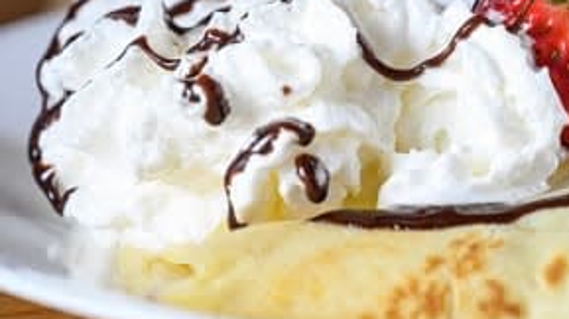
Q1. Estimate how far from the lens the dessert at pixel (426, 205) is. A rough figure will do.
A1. 42 centimetres.

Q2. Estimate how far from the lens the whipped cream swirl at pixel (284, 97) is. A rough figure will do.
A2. 43 centimetres.

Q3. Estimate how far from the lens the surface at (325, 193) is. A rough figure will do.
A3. 42 centimetres.

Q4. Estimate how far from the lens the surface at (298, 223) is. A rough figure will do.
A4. 42 centimetres.

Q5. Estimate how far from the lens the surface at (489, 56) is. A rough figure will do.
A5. 44 centimetres.

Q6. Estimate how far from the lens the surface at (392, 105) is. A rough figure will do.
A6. 44 centimetres.

